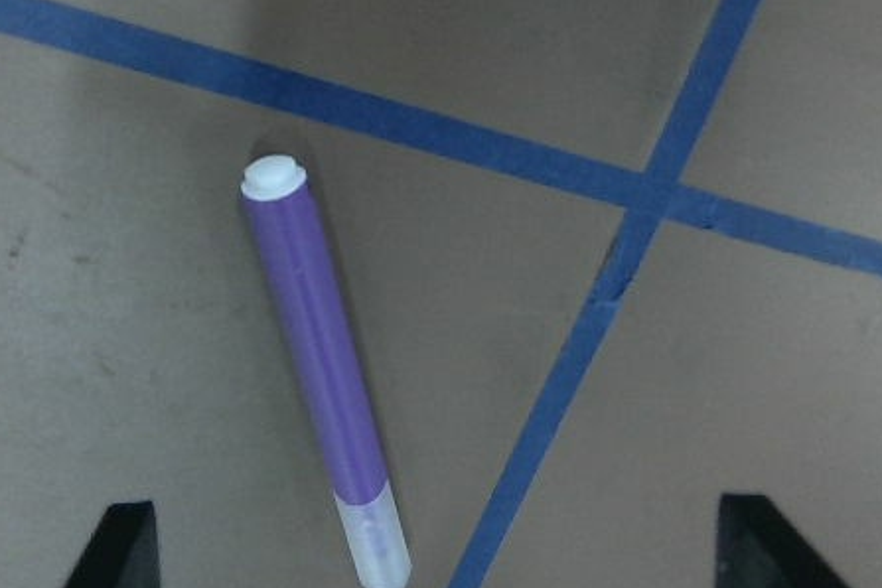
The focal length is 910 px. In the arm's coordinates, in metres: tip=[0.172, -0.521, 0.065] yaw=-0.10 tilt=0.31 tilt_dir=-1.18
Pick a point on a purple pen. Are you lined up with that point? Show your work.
Purple pen: pixel (291, 245)
Where the gripper would land: (362, 299)
Offset right in the picture ≈ -0.017 m
Offset up in the picture ≈ 0.022 m
Picture right, in the arm's axes = (cos(yaw), sin(yaw)) = (cos(-0.10), sin(-0.10)) = (0.995, -0.100)
Picture up, in the arm's axes = (-sin(yaw), cos(yaw)) = (0.100, 0.995)
Move = offset right × picture right + offset up × picture up = -0.017 × (0.995, -0.100) + 0.022 × (0.100, 0.995) = (-0.015, 0.024) m
Goal = tip + move = (0.172, -0.521) + (-0.015, 0.024) = (0.157, -0.497) m
Distance to move = √((-0.015)² + 0.024²) = 0.028 m
Lined up (within 0.02 m)? 0.028 ≥ 0.02, so no
